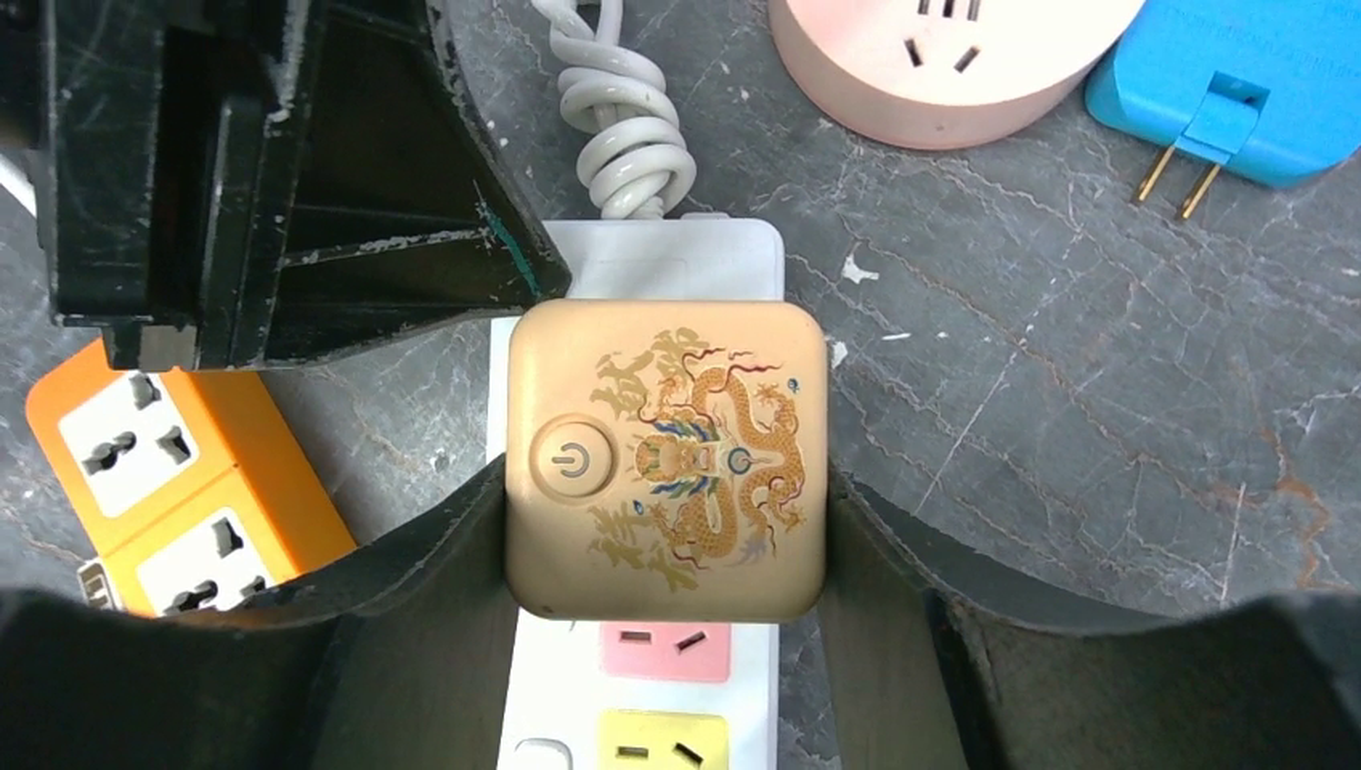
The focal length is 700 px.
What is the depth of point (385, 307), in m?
0.146
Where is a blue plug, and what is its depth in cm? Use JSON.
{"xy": [1226, 79], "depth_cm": 18.2}
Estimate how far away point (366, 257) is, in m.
0.134
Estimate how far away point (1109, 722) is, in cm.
5.1
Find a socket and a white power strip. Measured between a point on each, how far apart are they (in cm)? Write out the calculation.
Socket: at (649, 650), depth ≈ 17.6 cm
White power strip: at (702, 255), depth ≈ 18.1 cm
Gap across the image ≈ 10.2 cm
Depth gap = 18.1 − 17.6 = 0.5 cm
Distance = √(gap across the image² + depth gap²) = √(10.2² + 0.5²) = 10.2 cm
